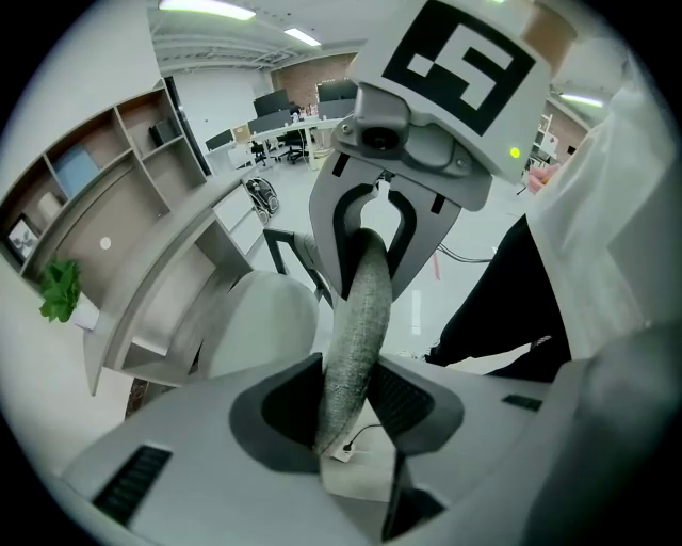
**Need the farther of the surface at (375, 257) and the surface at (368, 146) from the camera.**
the surface at (375, 257)

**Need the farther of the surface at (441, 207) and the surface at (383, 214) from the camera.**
the surface at (383, 214)

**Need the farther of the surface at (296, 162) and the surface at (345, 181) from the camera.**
the surface at (296, 162)

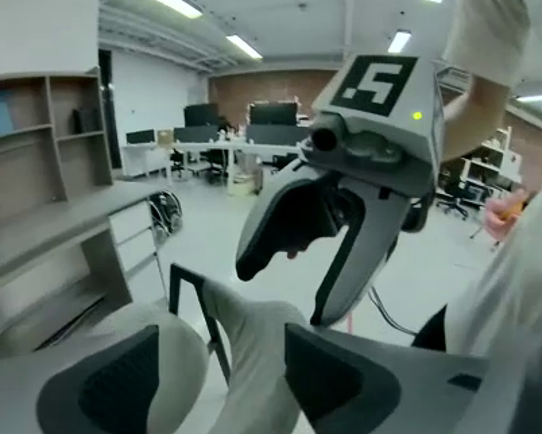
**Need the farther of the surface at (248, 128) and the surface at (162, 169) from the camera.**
the surface at (162, 169)

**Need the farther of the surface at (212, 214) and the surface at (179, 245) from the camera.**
the surface at (212, 214)

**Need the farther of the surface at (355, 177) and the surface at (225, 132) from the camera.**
the surface at (225, 132)

